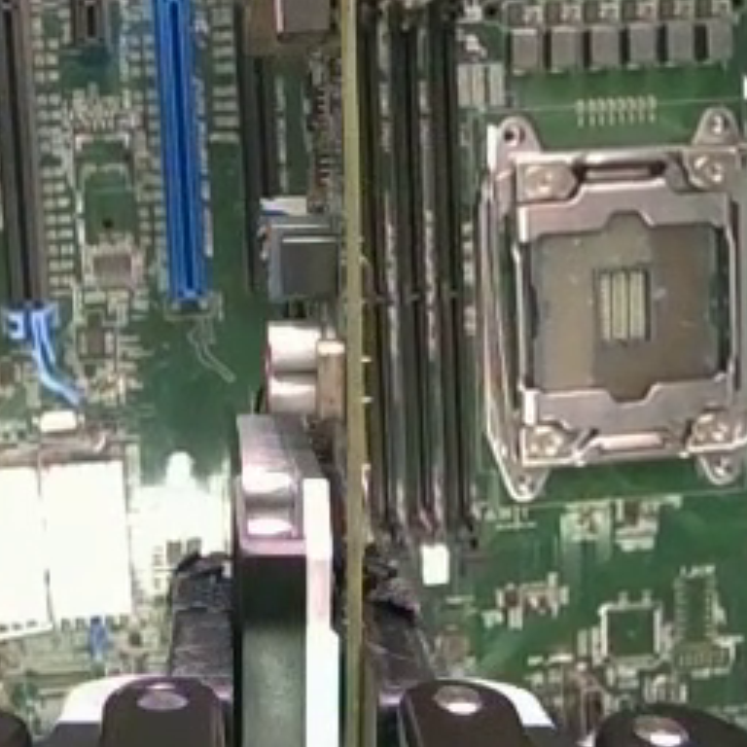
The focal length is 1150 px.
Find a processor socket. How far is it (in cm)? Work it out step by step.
Location: (617, 281)
Opposite edges: (613, 151), (627, 460)
Size in the image = √((627 - 613)² + (460 - 151)²) = 309 px
True size ≈ 8.3 cm
Depth = focal length × true size / size in the image = 1150 × 8.3 / 309 = 30.9 cm
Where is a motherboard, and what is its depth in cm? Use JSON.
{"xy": [24, 173], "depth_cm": 29.3}
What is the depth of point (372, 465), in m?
0.30
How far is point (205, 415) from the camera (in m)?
0.30
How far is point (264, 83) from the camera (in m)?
0.29
